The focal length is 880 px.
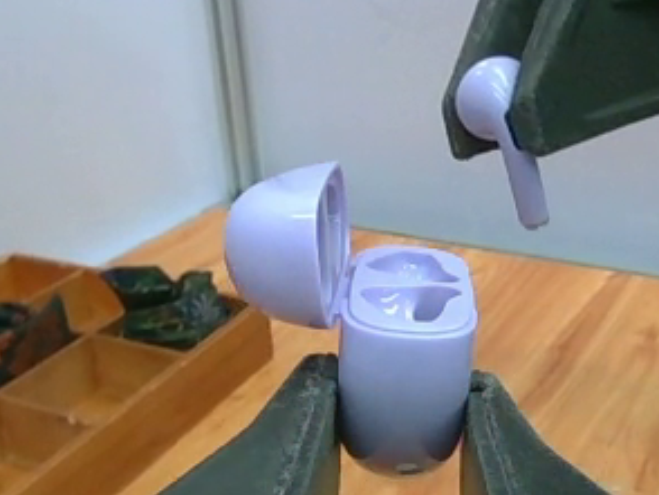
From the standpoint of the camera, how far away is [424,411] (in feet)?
0.40

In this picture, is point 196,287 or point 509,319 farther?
point 509,319

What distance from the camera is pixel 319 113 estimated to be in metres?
0.97

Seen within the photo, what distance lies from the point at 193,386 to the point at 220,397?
0.111 ft

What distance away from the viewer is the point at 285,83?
38.79 inches

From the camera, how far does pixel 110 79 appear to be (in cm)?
87.2

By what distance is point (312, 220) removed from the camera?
126 millimetres

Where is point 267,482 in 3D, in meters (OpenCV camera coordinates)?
(-0.006, 0.025, 0.093)

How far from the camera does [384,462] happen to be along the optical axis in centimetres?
12.9

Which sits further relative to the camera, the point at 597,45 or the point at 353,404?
the point at 597,45

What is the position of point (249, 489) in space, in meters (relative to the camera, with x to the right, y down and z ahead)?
(-0.008, 0.025, 0.091)

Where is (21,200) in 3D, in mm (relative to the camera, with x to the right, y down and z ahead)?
(-272, -41, 804)

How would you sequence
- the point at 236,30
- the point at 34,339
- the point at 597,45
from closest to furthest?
the point at 597,45
the point at 34,339
the point at 236,30

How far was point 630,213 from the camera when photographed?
2.713 ft

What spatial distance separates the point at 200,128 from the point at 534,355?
0.51m

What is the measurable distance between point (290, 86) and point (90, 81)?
8.85 inches

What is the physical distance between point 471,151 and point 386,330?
62mm

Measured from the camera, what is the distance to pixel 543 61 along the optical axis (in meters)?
0.16

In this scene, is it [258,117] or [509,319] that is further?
[258,117]

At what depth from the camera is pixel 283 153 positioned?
1.02 metres

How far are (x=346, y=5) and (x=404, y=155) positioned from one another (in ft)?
0.54

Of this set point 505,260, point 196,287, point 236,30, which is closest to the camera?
point 196,287

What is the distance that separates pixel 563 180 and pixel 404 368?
770mm
